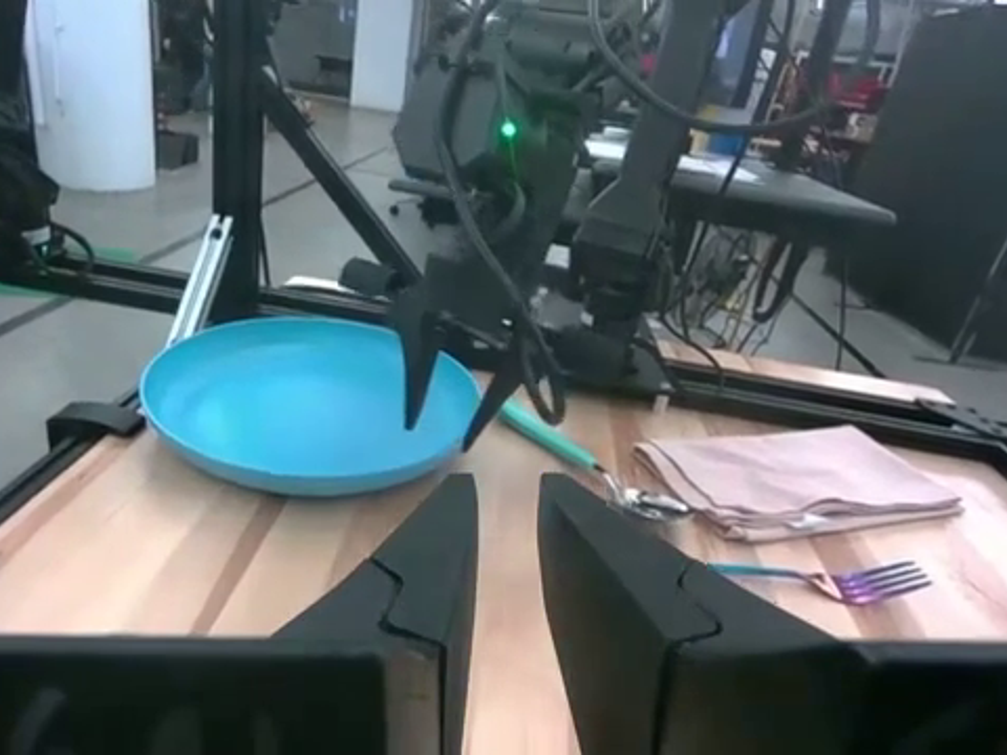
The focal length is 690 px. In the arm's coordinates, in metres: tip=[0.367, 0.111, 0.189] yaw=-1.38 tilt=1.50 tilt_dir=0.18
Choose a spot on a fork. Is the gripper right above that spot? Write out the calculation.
Fork: at (854, 588)
Going straight down, the gripper lands: below the picture
Gap right in the picture ≈ 0.289 m
Gap up in the picture ≈ 0.245 m
Picture right, in the arm's axes = (cos(yaw), sin(yaw)) = (cos(-1.38), sin(-1.38)) = (0.190, -0.982)
Picture up, in the arm's axes = (-sin(yaw), cos(yaw)) = (0.982, 0.190)
Move = gap right * picture right + gap up * picture up = 0.289 * (0.190, -0.982) + 0.245 * (0.982, 0.190) = (0.295, -0.237) m
New position = tip + move = (0.367, 0.111) + (0.295, -0.237) = (0.662, -0.126) m
Distance to move = sqrt(0.295^2 + (-0.237)^2) = 0.378 m
Lined up (within 0.02 m)? 0.378 >= 0.02, so no
